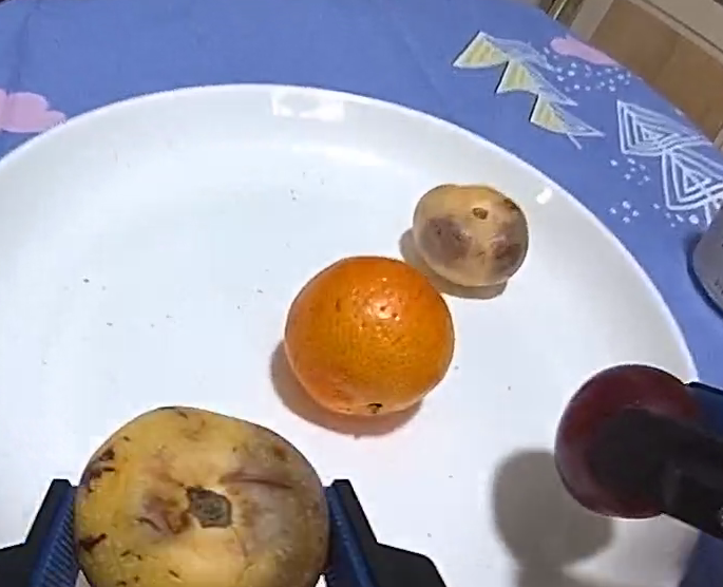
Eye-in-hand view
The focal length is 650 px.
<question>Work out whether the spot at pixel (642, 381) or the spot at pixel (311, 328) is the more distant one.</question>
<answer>The spot at pixel (311, 328).</answer>
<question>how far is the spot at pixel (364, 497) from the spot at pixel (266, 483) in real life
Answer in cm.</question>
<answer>The distance is about 7.8 centimetres.</answer>
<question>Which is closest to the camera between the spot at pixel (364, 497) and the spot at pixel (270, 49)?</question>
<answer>Looks like the spot at pixel (364, 497).</answer>
